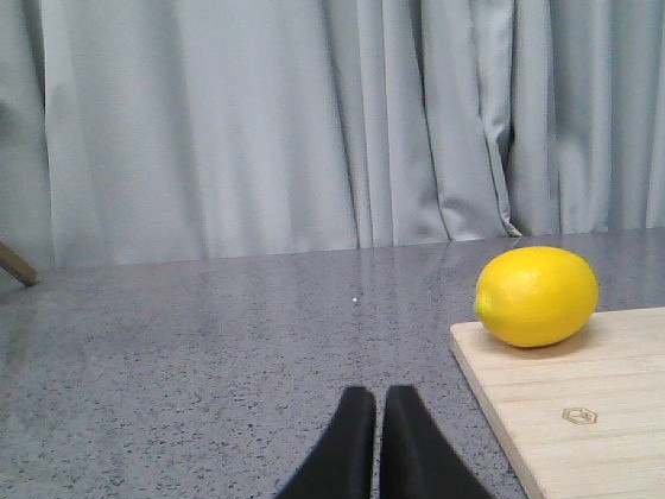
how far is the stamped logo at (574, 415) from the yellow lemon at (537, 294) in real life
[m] 0.077 m
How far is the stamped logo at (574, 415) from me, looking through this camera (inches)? 11.9 in
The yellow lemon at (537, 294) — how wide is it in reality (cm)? 7.8 cm
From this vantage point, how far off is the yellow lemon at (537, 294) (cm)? 35.2 cm
